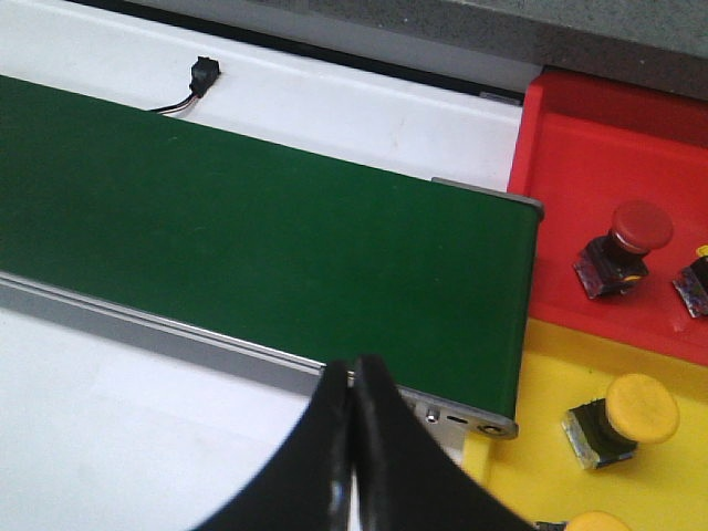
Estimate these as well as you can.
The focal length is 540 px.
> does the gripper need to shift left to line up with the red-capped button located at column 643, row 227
No.
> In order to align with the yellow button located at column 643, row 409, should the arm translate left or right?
right
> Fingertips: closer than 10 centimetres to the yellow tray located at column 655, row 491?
No.
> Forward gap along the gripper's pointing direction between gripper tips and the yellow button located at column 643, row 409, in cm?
14.6
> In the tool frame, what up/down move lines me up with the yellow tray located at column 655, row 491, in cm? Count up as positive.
-18.5
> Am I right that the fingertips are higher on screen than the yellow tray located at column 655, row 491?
Yes.
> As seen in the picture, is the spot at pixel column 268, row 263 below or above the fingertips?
Above.
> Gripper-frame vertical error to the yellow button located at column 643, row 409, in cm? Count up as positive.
-10.8
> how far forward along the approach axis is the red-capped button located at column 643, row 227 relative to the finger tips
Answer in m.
0.238
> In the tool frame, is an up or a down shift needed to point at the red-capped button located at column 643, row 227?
down
